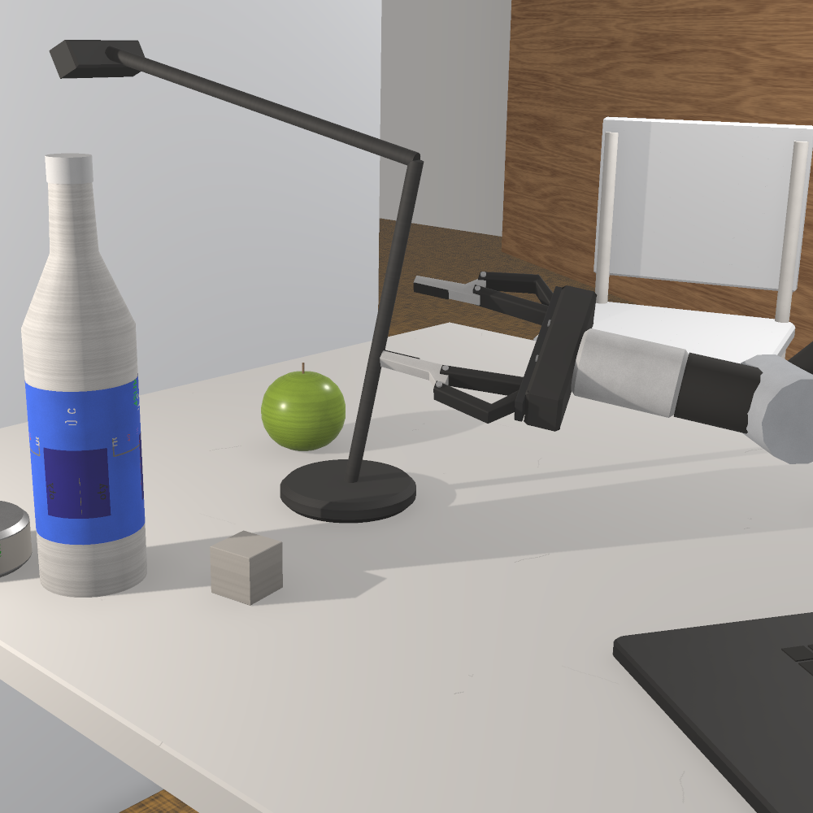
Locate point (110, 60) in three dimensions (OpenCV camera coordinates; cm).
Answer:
(-25.5, -29.8, 105.2)

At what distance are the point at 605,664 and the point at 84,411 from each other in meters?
0.38

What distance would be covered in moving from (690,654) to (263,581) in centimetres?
29.4

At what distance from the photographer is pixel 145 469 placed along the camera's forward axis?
1.11 meters

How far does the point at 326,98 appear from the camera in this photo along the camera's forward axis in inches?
64.75

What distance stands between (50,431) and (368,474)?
0.31m

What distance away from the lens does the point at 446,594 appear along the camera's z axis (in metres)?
0.87

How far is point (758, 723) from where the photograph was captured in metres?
0.69

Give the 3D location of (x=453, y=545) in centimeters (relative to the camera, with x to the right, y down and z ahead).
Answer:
(3.7, 10.8, 95.5)

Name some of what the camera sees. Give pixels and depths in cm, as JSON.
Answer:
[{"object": "cube", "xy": [246, 567], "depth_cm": 84.0}]

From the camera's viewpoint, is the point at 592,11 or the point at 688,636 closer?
the point at 688,636

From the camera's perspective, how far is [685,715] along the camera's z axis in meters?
0.70

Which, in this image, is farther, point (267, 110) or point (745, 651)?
point (267, 110)

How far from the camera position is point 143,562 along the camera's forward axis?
0.88 m

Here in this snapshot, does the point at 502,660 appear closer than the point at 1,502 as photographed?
Yes

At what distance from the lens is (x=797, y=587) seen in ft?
2.92

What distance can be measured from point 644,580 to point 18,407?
80.3cm

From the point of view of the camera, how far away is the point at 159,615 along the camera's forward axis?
0.83m
